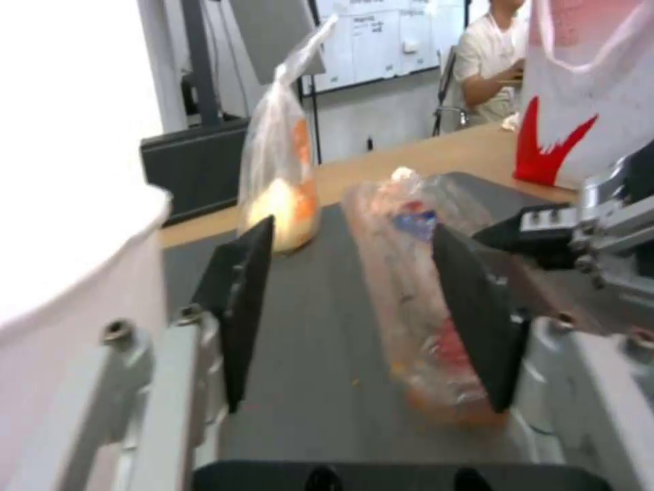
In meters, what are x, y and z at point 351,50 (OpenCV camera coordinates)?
(0.208, -1.234, 2.756)

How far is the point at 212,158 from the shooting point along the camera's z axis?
0.484m

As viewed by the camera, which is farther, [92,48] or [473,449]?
[92,48]

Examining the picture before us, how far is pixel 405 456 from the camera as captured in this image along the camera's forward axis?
15.5 cm

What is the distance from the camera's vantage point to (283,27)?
1.602 metres

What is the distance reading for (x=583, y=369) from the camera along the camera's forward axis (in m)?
0.066

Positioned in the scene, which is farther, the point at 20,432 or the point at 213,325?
the point at 20,432

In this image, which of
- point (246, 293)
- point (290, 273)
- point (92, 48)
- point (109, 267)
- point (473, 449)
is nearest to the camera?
point (246, 293)

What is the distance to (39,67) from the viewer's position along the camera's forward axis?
0.539 meters

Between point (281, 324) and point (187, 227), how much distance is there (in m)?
0.279

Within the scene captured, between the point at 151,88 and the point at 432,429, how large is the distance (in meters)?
0.637

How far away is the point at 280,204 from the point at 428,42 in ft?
10.298

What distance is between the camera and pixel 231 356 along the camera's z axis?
8.4 centimetres

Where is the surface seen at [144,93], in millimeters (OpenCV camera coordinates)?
(-329, -209, 594)

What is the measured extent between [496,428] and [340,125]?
3.053 metres

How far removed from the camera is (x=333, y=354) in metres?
0.217

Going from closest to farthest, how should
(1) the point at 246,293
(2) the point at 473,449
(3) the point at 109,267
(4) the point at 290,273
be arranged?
(1) the point at 246,293, (3) the point at 109,267, (2) the point at 473,449, (4) the point at 290,273

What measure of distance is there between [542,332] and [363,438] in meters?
0.110

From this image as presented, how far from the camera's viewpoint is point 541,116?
388 mm

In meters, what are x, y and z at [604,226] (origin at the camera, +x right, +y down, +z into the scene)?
(0.126, -0.007, 0.148)

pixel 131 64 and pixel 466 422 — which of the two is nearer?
pixel 466 422

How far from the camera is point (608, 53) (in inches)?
10.71

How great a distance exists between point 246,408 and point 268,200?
0.571ft
